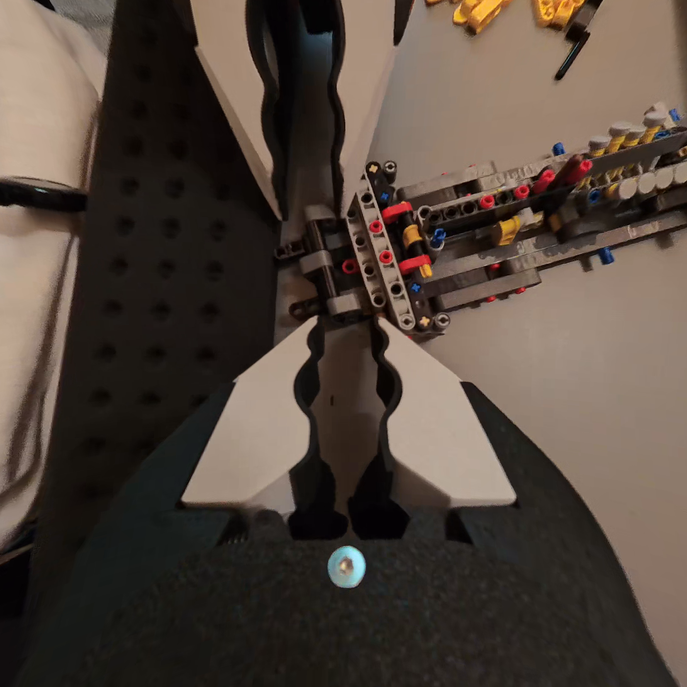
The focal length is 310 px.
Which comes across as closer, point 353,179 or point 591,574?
point 591,574

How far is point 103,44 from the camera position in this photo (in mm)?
227

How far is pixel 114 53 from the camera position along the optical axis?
6.96 inches

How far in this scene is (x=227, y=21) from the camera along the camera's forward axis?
113 millimetres

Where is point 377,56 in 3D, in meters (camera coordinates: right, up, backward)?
(0.013, 0.106, -0.119)

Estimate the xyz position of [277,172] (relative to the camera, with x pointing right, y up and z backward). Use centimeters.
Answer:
(-2.9, 7.5, -14.0)

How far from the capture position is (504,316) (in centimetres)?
16.6

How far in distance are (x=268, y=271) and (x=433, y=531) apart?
14.1 centimetres

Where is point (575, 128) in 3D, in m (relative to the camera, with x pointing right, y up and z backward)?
(0.134, 0.123, -0.179)

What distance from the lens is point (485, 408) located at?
0.273 feet

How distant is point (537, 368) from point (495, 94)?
0.162 m

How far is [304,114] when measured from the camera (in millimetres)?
189

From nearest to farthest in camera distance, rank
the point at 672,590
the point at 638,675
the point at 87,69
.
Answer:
the point at 638,675 < the point at 672,590 < the point at 87,69

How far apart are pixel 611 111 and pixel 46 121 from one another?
1.035ft

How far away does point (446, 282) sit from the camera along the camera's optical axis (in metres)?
0.163

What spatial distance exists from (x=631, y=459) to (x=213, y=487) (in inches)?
7.74

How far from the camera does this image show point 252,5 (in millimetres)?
113

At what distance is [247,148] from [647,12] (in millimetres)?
254

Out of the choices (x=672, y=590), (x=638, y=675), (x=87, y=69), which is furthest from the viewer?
(x=87, y=69)

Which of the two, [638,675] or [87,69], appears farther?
[87,69]

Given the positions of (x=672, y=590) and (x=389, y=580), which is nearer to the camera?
(x=389, y=580)

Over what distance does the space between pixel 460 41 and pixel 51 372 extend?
11.79 inches

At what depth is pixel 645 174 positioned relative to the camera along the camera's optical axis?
0.467 ft
